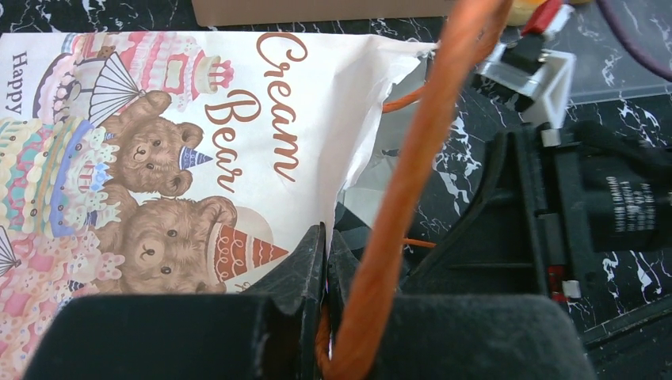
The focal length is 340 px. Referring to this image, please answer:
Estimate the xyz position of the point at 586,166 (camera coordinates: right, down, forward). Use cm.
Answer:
(13.8, -1.4, 18.1)

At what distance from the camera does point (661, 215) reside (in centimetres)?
17.0

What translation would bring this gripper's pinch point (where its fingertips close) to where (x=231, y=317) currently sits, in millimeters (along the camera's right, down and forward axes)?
(-8, -6, -115)

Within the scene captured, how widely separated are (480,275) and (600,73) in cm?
41.5

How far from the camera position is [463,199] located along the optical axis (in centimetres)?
35.4

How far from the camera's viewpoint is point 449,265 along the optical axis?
0.663 ft

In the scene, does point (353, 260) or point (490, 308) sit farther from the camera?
point (353, 260)

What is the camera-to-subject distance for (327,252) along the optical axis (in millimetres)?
114

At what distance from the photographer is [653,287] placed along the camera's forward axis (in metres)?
0.362

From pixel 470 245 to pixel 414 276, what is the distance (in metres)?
0.039

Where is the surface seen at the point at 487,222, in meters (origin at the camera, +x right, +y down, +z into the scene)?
(0.089, 0.016, 0.192)

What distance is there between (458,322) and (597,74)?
0.554 m

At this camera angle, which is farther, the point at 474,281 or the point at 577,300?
the point at 577,300

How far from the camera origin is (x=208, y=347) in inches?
1.23

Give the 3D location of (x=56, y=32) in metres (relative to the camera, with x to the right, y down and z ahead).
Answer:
(-0.264, -0.156, 0.327)

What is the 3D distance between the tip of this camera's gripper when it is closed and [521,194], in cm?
11.0

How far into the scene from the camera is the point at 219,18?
354mm

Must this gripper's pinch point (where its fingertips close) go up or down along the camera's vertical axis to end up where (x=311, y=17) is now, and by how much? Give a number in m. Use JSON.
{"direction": "up", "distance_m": 0.215}

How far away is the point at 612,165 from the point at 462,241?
0.087 m

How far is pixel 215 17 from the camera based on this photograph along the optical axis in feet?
1.149

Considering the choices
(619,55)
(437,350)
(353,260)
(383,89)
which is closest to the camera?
(437,350)

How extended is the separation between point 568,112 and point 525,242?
321 mm

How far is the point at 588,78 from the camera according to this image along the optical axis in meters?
0.435

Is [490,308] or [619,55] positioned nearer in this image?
[490,308]

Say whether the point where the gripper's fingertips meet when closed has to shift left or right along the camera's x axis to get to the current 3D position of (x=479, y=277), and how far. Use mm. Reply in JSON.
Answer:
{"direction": "right", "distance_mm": 88}

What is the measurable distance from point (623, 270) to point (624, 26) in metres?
0.353

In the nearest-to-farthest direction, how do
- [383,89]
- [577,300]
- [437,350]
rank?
[437,350] → [383,89] → [577,300]
